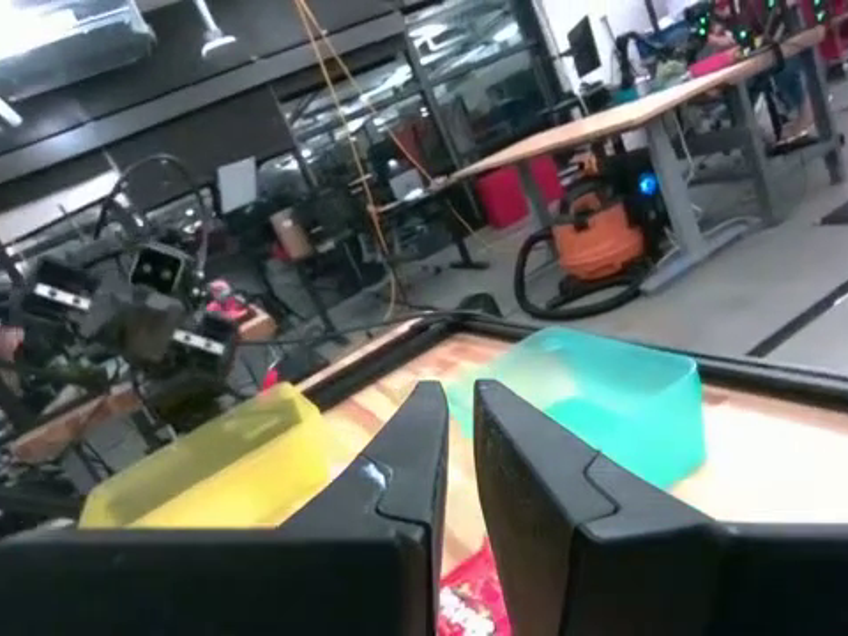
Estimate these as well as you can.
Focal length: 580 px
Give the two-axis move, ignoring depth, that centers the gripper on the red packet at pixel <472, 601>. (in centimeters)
2.1 centimeters right, 21.3 centimeters down

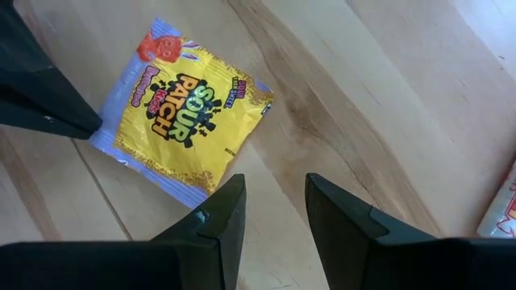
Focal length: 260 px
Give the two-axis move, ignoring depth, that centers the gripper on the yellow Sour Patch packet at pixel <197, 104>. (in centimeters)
4.2 centimeters left, 2.6 centimeters up

